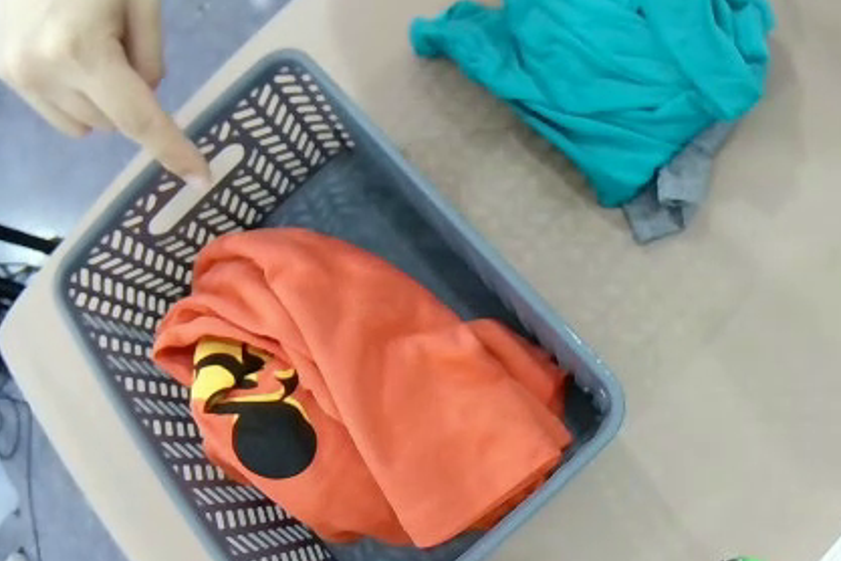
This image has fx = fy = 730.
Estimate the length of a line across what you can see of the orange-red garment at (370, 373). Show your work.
True size ≈ 15.8 cm
Opposite edges: (292, 515), (421, 284)
Size in the image = sqrt((421 - 292)^2 + (515 - 284)^2) = 265 px
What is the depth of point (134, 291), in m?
0.473
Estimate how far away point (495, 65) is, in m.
0.479
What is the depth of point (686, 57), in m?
0.427
